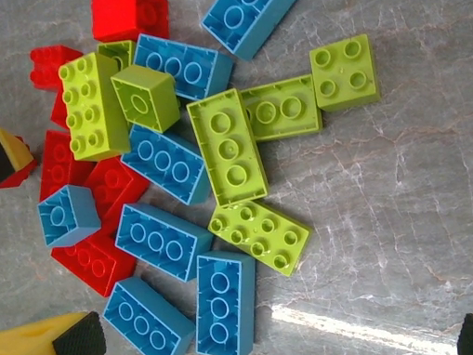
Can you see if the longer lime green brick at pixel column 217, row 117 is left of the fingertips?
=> yep
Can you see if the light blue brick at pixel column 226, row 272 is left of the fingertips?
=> yep
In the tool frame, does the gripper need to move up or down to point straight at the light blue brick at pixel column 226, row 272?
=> down
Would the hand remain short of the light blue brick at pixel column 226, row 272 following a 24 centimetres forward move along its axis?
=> nope
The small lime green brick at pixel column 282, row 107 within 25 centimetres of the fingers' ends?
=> yep
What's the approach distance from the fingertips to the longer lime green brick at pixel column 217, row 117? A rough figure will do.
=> 0.14 metres
